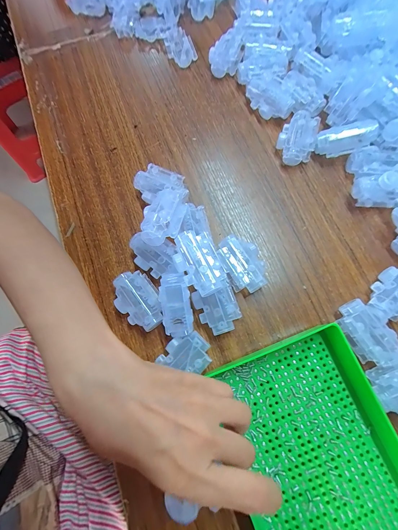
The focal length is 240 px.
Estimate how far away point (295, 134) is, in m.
0.309
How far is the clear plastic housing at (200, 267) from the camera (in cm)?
25.5
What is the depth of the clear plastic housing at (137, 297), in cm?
27.5
